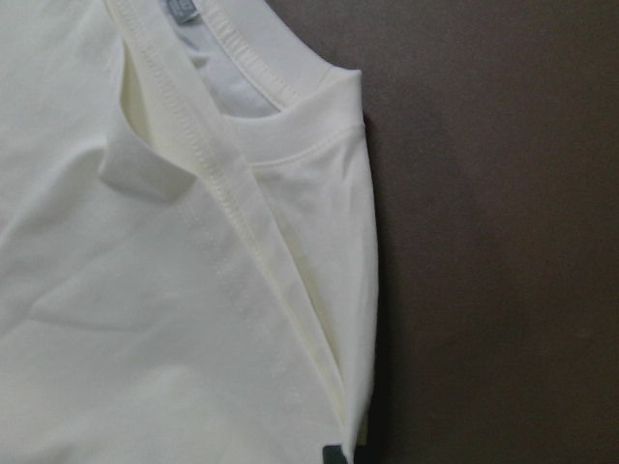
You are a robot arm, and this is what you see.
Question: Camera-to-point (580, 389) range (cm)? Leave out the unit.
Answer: 16.6

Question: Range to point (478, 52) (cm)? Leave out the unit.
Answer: 18.2

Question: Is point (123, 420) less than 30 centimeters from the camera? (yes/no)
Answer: Yes

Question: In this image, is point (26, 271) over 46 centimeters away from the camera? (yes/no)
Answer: No

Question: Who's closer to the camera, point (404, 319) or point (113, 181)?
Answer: point (404, 319)

